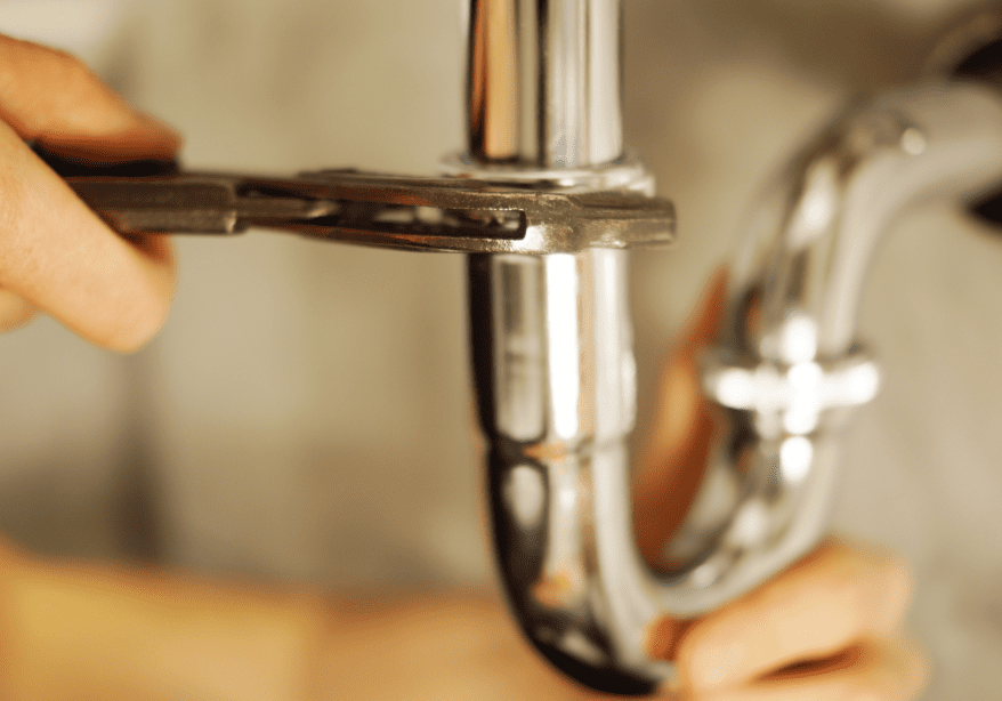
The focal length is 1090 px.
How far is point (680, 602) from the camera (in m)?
0.330
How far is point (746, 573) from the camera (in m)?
0.341
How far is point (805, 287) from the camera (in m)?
0.330
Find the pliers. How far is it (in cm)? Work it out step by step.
Location: (368, 209)
Opposite edges: (39, 154), (673, 227)
Size in pixels = sqrt((673 - 39)^2 + (227 - 154)^2) = 638 px
Real size: about 15.5 cm
Depth = focal length * real size / size in pixels = 1090 * 15.5 / 638 = 26.5 cm
